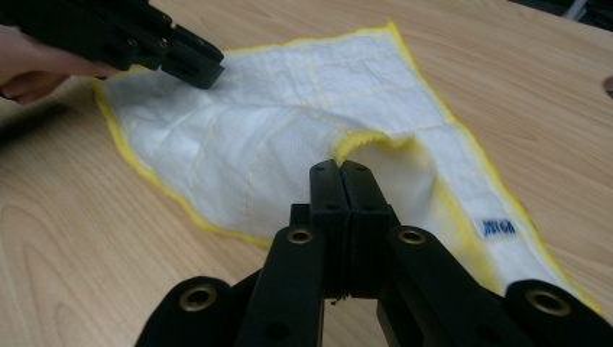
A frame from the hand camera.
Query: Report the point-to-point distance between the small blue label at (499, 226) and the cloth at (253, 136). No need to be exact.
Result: 151 mm
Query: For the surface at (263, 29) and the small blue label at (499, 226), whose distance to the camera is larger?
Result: the surface at (263, 29)
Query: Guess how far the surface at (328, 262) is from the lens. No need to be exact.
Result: 78 mm
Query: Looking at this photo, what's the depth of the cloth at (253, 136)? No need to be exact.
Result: 165 mm
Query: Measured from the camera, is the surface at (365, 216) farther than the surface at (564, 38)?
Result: no
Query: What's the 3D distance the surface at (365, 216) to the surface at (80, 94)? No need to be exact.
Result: 296 mm
